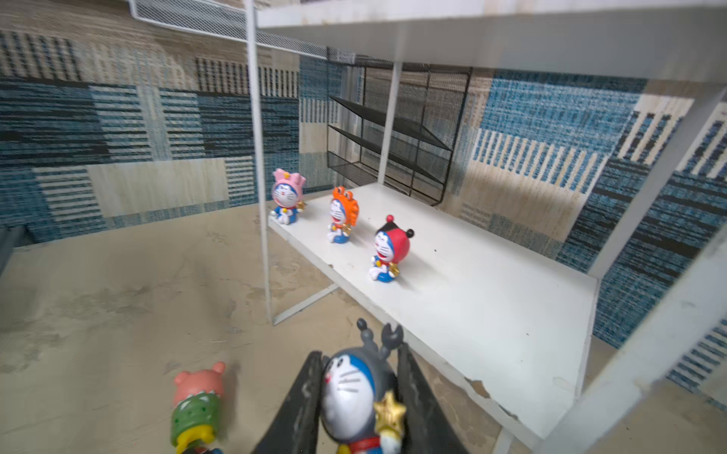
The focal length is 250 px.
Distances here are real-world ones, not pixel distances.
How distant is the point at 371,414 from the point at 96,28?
0.711 m

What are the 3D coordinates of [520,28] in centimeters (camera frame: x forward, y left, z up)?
(11.1, -7.0, 8.0)

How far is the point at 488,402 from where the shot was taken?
14.1 centimetres

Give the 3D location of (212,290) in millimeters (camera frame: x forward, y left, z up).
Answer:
(406, 234, -100)

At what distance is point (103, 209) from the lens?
1.824ft

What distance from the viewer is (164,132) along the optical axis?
0.570 metres

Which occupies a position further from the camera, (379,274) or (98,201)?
(98,201)

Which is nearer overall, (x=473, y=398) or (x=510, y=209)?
(x=473, y=398)

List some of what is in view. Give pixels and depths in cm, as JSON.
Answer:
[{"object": "grey-hooded figurine", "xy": [354, 392], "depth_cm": 7.8}]

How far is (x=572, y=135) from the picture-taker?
0.418 metres

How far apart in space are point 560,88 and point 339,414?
1.782 feet

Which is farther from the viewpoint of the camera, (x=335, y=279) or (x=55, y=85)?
(x=55, y=85)

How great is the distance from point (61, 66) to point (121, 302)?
413mm

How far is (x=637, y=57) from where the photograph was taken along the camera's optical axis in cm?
13.7

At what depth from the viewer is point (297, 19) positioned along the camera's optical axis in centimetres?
16.8

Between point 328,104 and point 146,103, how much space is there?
44.4 cm

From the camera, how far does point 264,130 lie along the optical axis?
27.59 inches

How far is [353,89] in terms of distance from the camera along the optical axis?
2.471 ft
